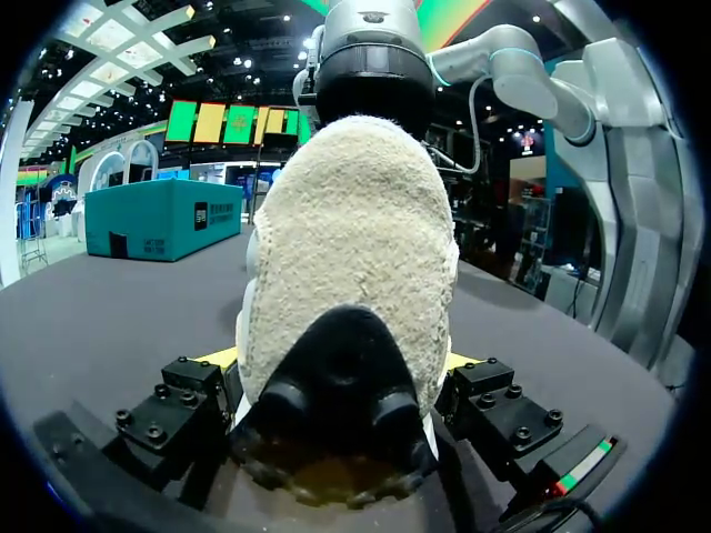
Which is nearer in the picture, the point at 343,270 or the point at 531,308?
the point at 343,270

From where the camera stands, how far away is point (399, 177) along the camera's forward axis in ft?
0.213

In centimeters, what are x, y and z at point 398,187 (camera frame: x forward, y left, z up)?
(6.5, -1.5, 2.3)

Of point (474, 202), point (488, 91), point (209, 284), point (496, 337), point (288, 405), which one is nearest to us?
point (288, 405)

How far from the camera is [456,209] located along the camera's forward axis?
2.481 m

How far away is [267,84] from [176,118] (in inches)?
103.24

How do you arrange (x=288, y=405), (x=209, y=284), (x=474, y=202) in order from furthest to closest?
(x=474, y=202) > (x=209, y=284) > (x=288, y=405)

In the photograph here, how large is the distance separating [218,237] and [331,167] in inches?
20.53

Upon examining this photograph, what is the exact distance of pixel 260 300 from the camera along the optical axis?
0.062m

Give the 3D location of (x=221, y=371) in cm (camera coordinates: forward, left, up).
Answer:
(7.4, 4.9, -4.0)

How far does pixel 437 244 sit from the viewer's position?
0.066m

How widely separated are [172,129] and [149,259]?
6749 millimetres

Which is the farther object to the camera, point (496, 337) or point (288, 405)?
point (496, 337)

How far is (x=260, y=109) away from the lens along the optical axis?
4515 mm

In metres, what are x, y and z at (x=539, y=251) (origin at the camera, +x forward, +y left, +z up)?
(1.588, -1.706, 0.130)

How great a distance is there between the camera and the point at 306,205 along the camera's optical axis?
0.065 metres

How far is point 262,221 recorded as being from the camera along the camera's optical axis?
0.220 feet

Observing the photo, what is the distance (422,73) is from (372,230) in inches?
4.08

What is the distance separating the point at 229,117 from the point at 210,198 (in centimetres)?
593.6

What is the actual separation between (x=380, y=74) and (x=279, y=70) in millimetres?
6548

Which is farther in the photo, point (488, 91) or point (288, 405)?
point (488, 91)

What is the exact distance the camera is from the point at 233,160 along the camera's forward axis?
4.742m

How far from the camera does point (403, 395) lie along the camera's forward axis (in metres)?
0.053
